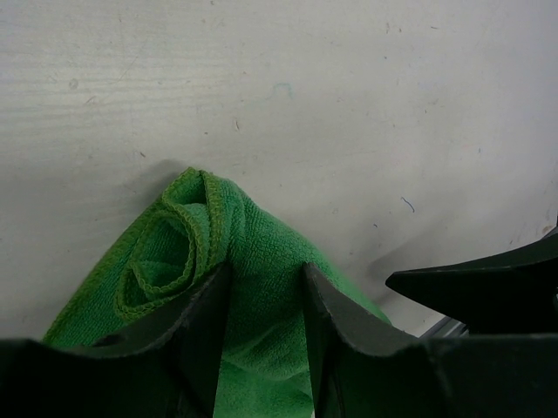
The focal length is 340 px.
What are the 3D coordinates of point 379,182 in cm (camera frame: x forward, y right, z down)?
(25.3, 7.1, -2.2)

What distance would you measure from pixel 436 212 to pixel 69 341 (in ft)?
0.956

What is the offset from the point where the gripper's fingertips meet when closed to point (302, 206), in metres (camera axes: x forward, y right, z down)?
(0.061, 0.019, -0.027)

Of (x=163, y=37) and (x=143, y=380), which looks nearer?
(x=143, y=380)

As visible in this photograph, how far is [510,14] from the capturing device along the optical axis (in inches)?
13.98

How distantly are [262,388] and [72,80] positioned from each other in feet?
0.532

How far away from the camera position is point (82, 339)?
13.3cm

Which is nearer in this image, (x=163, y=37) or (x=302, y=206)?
(x=163, y=37)

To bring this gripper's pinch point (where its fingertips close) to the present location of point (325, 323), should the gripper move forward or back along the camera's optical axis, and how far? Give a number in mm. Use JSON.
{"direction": "back", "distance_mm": 64}

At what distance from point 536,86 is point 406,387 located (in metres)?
0.527

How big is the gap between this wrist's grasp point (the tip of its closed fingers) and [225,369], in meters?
0.052

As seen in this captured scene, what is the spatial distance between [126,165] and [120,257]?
39 millimetres

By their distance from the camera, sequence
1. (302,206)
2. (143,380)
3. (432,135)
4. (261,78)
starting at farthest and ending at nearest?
(432,135) > (302,206) > (261,78) > (143,380)

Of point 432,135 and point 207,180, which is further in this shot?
point 432,135

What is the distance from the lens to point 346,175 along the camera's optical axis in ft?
0.754

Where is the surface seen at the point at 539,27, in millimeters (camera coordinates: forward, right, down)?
(408, 308, -223)

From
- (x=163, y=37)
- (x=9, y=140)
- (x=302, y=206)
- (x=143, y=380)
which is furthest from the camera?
(x=302, y=206)

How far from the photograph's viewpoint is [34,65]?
0.396 feet

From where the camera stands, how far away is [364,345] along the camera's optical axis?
66 millimetres

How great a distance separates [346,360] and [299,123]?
0.162 meters

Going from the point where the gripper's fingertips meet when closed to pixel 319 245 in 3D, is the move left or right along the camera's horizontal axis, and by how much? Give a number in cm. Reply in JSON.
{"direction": "right", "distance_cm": 3.1}

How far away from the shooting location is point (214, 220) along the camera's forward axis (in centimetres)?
13.4

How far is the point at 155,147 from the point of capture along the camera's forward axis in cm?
15.0

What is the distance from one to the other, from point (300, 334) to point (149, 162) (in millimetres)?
101

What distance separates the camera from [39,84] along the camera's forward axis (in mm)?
122

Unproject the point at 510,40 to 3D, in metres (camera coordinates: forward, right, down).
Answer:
(0.363, 0.244, -0.186)

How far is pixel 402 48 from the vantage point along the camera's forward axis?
0.250 metres
